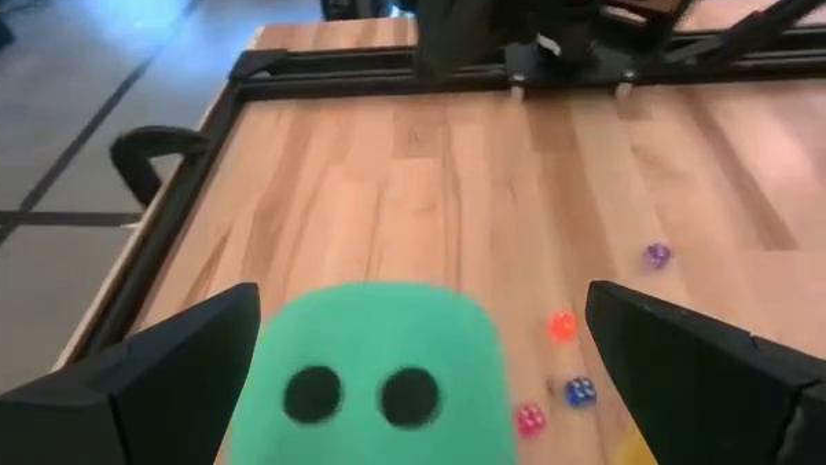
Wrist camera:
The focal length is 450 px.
**Question:** Given the gripper's current pointing direction, how far ahead of the fingertips is the tiny purple die at (659, 252)? Answer in inches.
**Answer:** approx. 7.7 in

**Question:** Is the pink die at (528, 414) left or right of the gripper, and by how much? Answer in inches.
**Answer:** 2.9 in right

**Question:** Would you say the tiny purple die at (659, 252) is left or right of the gripper?
**Answer:** right

